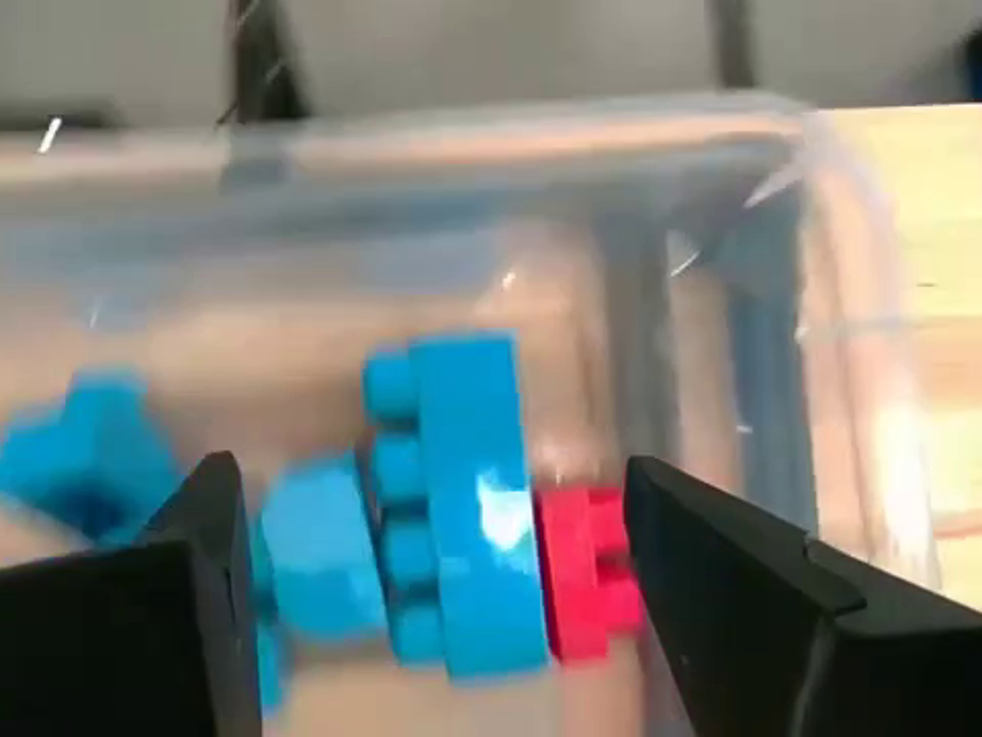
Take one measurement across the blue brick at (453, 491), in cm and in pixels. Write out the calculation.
Real size ≈ 12.1 cm
Edge pixels: (435, 339), (475, 676)
Apparent size = √((475 − 435)² + (676 − 339)²) = 339 px
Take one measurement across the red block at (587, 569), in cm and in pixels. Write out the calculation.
Real size ≈ 6.3 cm
Edge pixels: (574, 488), (602, 655)
Apparent size = √((602 − 574)² + (655 − 488)²) = 169 px
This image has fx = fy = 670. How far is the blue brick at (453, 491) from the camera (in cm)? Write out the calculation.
Depth = focal length × real size ÷ apparent size = 670 × 12.1 ÷ 339 = 23.9 cm
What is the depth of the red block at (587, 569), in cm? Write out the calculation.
Depth = focal length × real size ÷ apparent size = 670 × 6.3 ÷ 169 = 25.0 cm
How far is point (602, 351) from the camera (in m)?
0.285
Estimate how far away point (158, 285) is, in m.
0.270
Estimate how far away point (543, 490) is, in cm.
25.4
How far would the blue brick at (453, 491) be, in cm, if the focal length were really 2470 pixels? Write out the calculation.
Depth = focal length × real size ÷ apparent size = 2470 × 12.1 ÷ 339 = 88.2 cm
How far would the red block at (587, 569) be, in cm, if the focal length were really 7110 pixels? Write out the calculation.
Depth = focal length × real size ÷ apparent size = 7110 × 6.3 ÷ 169 = 265.0 cm
